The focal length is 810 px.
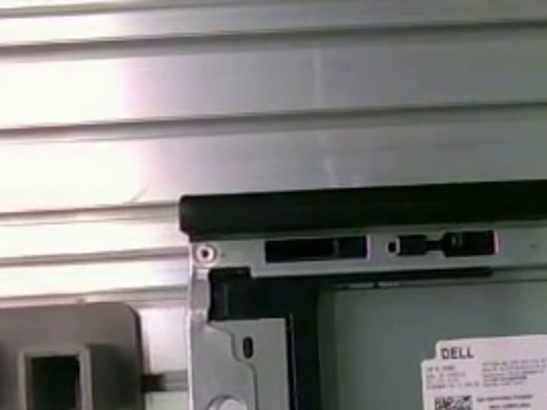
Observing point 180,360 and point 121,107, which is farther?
point 121,107

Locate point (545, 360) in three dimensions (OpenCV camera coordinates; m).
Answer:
(0.074, 0.042, 0.211)

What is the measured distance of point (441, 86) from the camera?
0.391 metres

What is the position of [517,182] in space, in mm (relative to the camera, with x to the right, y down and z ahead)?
(64, -6, 211)

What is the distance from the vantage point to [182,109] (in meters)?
0.399

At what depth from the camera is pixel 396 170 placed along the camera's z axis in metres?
0.386

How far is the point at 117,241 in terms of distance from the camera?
1.277ft

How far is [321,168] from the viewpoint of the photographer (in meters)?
0.388

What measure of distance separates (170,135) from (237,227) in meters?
0.192

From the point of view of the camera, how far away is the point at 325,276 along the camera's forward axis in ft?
0.697

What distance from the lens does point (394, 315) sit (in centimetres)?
21.7

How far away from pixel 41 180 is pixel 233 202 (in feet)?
0.688

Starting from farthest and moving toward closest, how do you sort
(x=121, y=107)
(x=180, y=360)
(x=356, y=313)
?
1. (x=121, y=107)
2. (x=180, y=360)
3. (x=356, y=313)

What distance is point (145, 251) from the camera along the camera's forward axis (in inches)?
15.25

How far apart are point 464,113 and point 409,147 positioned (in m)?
0.031

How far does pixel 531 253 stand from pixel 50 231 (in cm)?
25.3

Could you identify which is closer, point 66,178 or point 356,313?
point 356,313

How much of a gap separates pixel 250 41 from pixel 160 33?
4.3 centimetres

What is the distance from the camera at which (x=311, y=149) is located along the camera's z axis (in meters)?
0.391

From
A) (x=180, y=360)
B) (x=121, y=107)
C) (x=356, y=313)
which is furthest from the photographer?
(x=121, y=107)

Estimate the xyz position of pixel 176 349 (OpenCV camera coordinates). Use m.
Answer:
(-0.045, 0.068, 0.378)

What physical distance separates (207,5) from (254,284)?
227 mm
